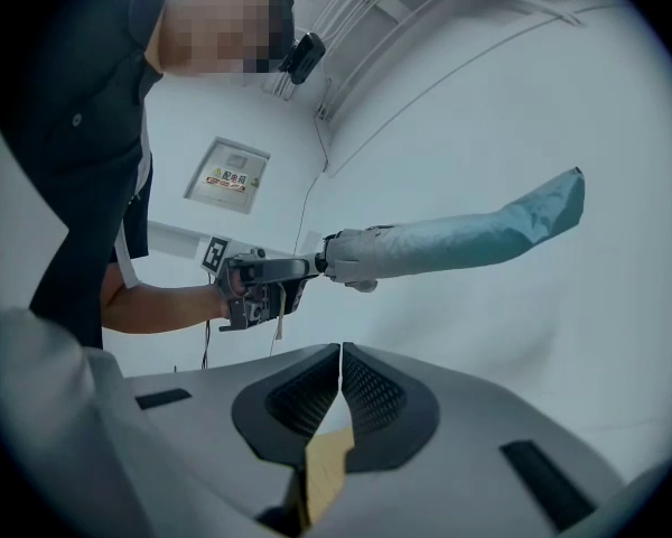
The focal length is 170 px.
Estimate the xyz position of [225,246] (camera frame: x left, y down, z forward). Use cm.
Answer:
(17.8, -3.5, 24.6)

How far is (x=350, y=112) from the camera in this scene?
1246 millimetres

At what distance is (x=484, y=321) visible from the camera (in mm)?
305

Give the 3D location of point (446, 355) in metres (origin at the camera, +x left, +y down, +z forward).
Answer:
(-0.277, 0.225, 0.357)

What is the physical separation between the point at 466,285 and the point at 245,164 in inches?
58.67

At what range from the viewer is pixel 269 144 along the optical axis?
1.14 m

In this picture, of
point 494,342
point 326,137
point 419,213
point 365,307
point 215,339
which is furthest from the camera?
point 326,137

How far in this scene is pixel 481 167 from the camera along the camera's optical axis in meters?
0.35

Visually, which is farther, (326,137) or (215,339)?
(326,137)

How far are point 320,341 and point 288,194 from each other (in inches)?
40.61

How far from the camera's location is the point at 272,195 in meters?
1.13

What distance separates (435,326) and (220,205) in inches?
51.99

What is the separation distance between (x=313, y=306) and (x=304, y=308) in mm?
111

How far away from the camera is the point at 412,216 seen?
21.26 inches

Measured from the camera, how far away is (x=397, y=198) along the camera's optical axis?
0.62 meters

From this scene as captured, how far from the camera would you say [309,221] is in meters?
1.18

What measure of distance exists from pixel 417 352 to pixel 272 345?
3.108 feet

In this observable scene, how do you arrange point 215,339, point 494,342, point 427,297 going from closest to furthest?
point 494,342 < point 427,297 < point 215,339

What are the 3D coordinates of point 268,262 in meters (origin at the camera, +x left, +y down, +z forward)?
(0.093, -0.008, 0.225)

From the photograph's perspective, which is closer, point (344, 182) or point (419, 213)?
point (419, 213)

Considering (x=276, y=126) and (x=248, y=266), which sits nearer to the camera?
(x=248, y=266)

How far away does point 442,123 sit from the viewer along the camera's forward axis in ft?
1.54

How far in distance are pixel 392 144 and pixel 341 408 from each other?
124.5 centimetres
